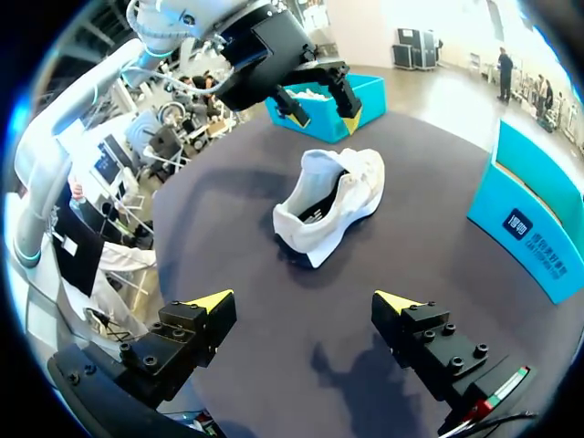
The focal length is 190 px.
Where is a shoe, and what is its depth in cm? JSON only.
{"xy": [353, 187], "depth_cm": 29.9}
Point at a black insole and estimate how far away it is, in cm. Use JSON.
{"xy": [319, 210], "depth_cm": 34.9}
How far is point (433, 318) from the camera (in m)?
0.063
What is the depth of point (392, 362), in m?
0.206
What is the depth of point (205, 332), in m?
0.066
